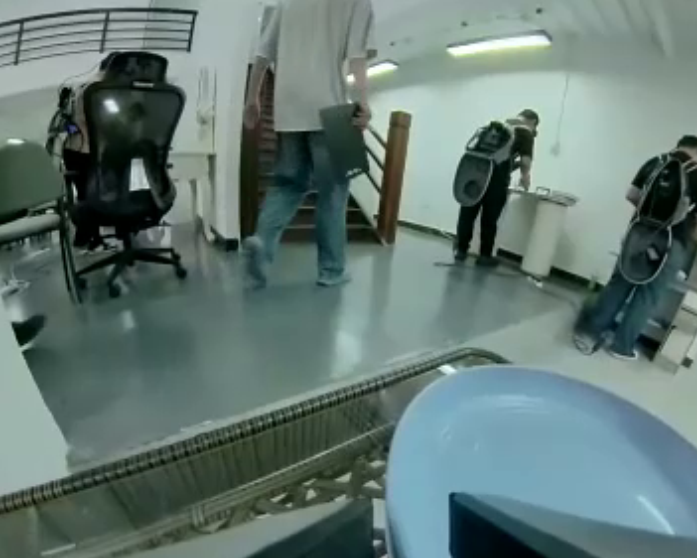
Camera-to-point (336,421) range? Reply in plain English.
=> It's about 0.22 meters away.
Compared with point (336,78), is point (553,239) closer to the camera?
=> No.
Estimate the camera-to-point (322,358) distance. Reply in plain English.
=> It's roughly 1.00 meters from the lens.
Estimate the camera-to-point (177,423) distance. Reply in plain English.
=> It's 0.67 meters away.
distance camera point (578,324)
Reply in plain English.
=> Maybe 1.90 meters.
